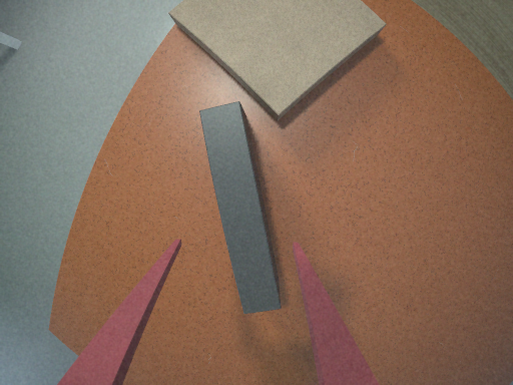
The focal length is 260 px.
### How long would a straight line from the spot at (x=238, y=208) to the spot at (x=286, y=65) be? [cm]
13.1

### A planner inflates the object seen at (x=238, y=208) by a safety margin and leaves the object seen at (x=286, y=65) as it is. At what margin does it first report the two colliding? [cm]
1.9

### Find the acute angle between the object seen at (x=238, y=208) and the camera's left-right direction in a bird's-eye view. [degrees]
79

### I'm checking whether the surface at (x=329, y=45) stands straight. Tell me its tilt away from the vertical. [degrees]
90

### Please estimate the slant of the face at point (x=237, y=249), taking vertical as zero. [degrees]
90

